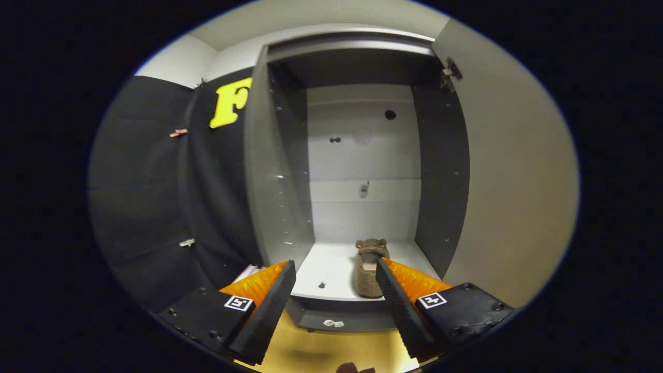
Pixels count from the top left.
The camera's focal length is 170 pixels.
In the comparison between the small square black-and-white marker tag @ column 239, row 303 and the tall grey shoe cabinet @ column 277, row 171, the closer to the camera is the small square black-and-white marker tag.
The z-distance from the camera to the light back panel @ column 362, row 155 is 51.5 cm.
Of the two, the pale cabinet floor panel @ column 331, row 269 and the spot at pixel column 230, row 173, the farther is the spot at pixel column 230, row 173.
Checking the spot at pixel column 309, row 70 against the spot at pixel column 397, row 127, the one with less depth is the spot at pixel column 309, row 70.
A straight line from the small square black-and-white marker tag @ column 239, row 303 to the light back panel @ column 362, row 155 would be 51.6 cm long.
